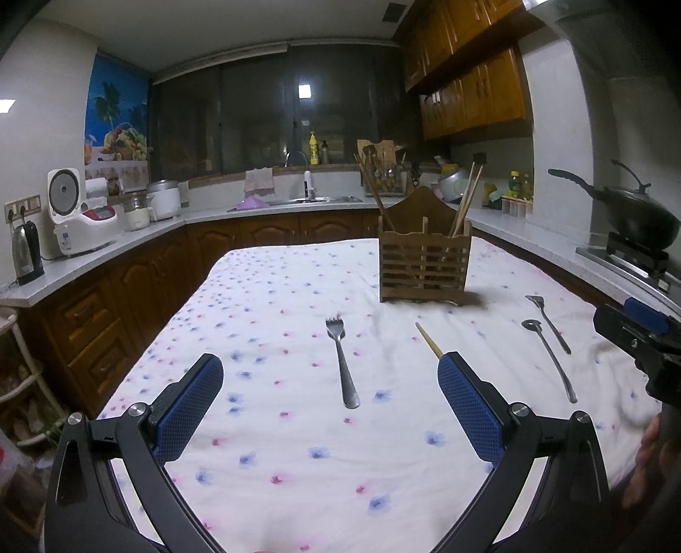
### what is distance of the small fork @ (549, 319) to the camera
Around 30.9 centimetres.

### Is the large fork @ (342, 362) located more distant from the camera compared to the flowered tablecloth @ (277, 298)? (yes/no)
No.

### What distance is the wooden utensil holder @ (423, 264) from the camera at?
Around 38.4 centimetres.

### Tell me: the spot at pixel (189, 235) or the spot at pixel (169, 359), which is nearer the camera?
The spot at pixel (169, 359).

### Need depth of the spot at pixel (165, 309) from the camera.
Around 118.1 centimetres.

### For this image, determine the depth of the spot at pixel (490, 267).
Around 53.4 centimetres.

